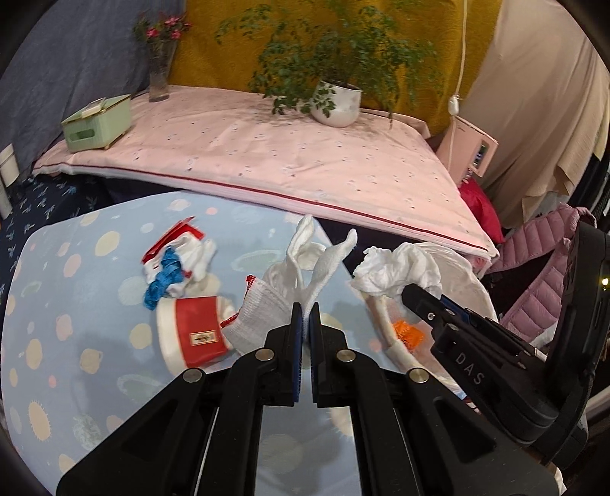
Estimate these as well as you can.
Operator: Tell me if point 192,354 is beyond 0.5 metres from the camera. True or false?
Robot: False.
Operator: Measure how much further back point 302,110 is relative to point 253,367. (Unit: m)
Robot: 0.532
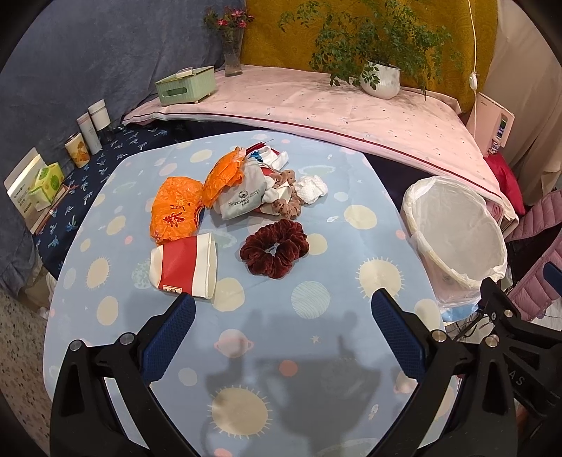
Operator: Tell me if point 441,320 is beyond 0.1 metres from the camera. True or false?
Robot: True.
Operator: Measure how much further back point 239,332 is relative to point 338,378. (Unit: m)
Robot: 0.038
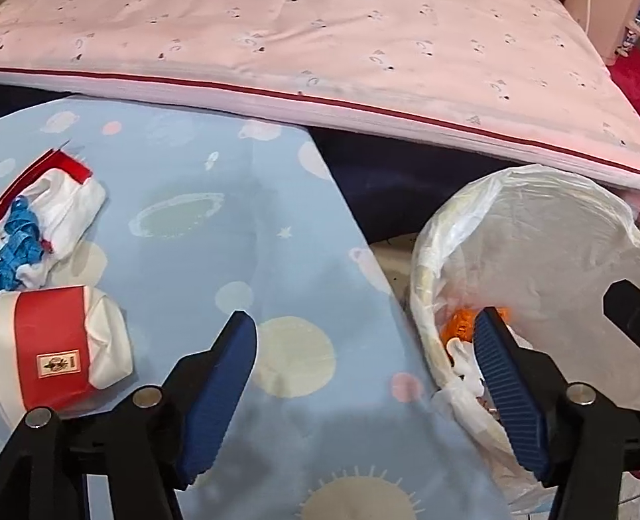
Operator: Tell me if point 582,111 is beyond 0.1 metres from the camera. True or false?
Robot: True.
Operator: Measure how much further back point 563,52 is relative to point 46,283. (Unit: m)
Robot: 0.201
